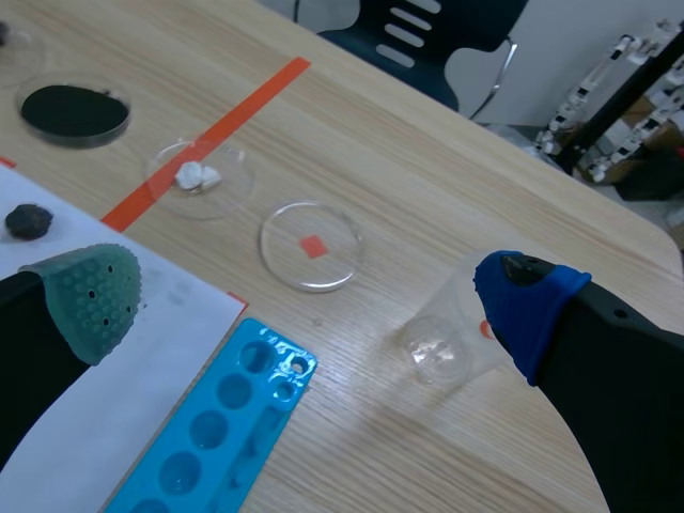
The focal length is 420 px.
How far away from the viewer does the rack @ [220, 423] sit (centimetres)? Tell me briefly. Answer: Along the camera's viewing axis, the rack @ [220, 423] is 21.2 centimetres out.
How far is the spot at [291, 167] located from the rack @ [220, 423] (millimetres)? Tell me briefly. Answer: From the spot at [291, 167] to the rack @ [220, 423] it is 268 millimetres.
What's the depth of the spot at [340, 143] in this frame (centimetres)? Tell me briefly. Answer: Looking through the camera, the spot at [340, 143] is about 45.6 centimetres away.
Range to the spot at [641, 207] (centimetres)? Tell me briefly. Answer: Looking through the camera, the spot at [641, 207] is about 204.4 centimetres away.
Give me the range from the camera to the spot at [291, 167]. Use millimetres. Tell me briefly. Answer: Measured from the camera, the spot at [291, 167] is 417 millimetres away.
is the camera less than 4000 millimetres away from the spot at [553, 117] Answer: Yes.
